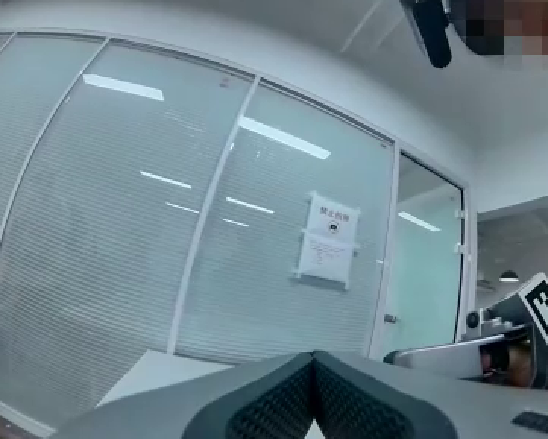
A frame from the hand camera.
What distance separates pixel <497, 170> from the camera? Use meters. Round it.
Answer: 1.45m
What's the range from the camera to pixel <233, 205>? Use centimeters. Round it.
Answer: 114cm
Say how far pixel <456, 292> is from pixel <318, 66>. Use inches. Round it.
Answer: 80in
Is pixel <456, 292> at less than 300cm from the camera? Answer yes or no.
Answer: yes
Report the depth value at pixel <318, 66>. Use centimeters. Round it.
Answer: 145cm
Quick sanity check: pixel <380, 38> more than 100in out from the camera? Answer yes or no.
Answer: no
